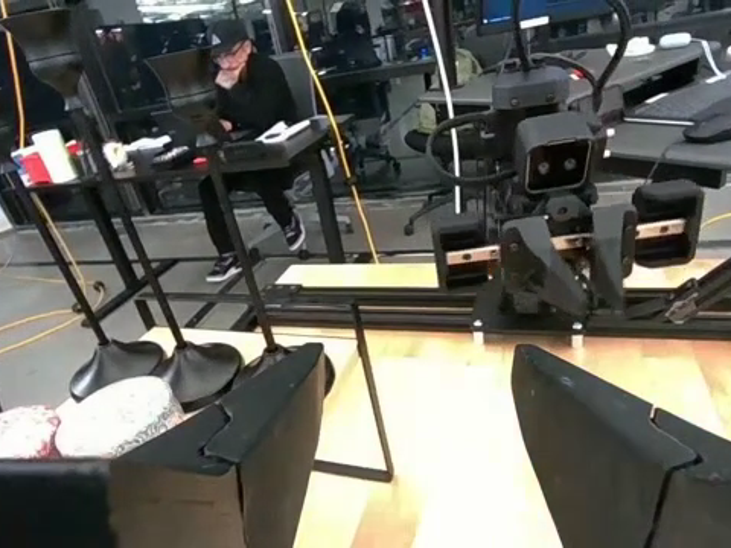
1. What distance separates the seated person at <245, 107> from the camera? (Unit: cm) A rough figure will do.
239
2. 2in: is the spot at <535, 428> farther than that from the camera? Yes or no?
yes
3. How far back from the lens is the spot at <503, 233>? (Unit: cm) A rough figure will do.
35
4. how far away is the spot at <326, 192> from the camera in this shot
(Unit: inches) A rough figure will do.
91
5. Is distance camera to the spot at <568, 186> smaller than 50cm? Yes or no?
yes
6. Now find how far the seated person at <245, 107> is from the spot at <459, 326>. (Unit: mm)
2105
